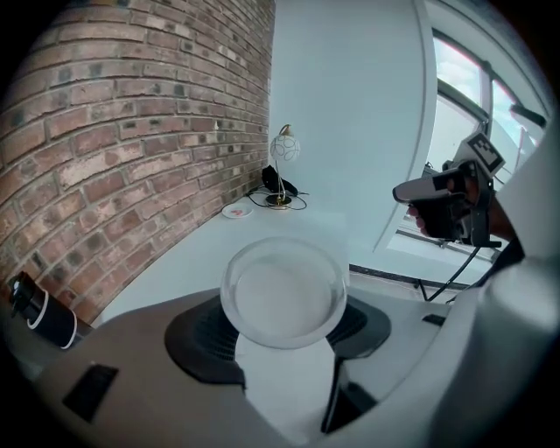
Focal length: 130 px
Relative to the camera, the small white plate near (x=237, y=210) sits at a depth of sixty-four centimetres.
